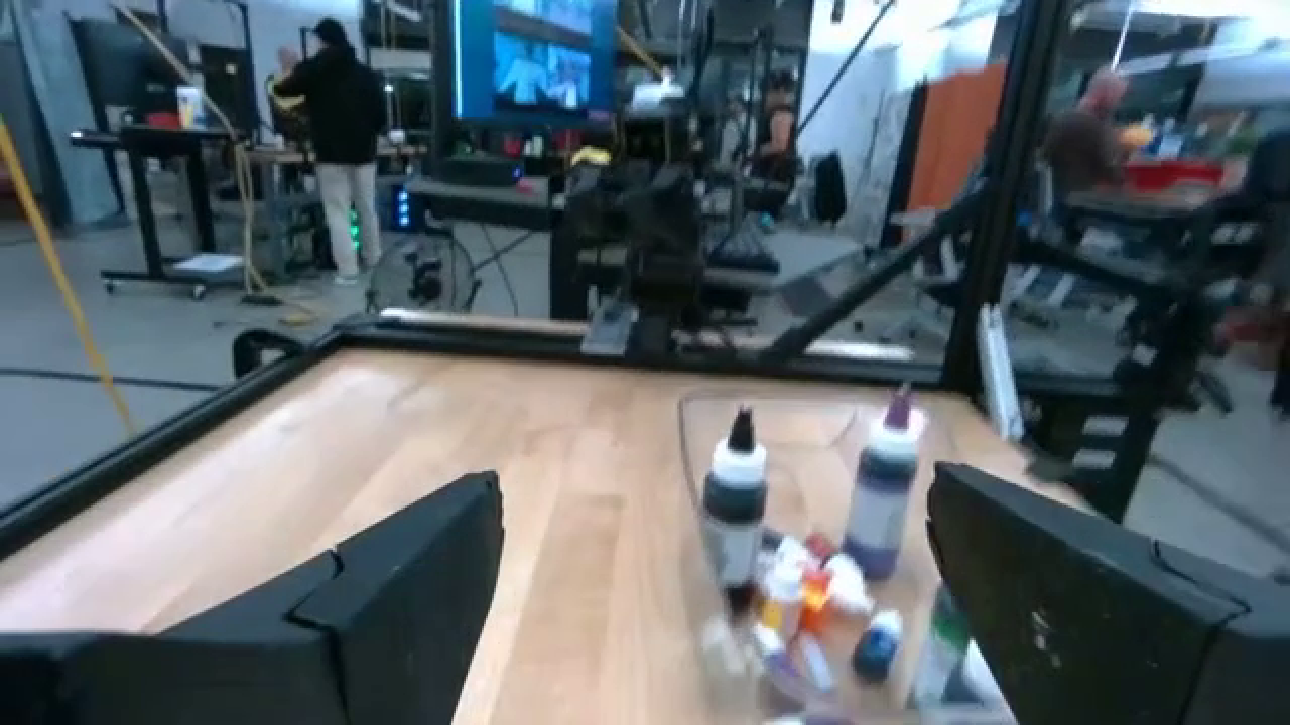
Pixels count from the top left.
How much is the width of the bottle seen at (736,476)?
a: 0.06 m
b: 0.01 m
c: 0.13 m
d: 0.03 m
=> d
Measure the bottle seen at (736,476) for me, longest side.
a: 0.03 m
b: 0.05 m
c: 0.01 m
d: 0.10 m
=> d
